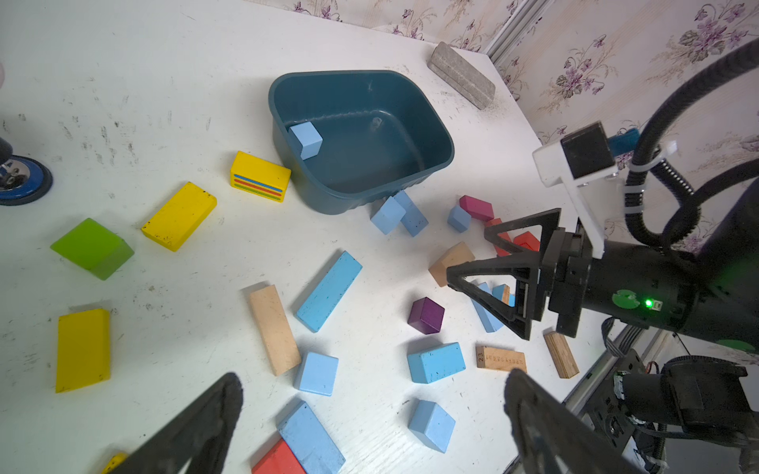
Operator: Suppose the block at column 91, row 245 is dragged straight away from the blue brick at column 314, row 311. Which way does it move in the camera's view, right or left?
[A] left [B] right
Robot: [A]
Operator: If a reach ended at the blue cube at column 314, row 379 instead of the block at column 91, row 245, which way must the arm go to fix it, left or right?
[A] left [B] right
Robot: [A]
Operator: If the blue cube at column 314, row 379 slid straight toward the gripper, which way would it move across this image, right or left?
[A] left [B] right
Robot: [B]
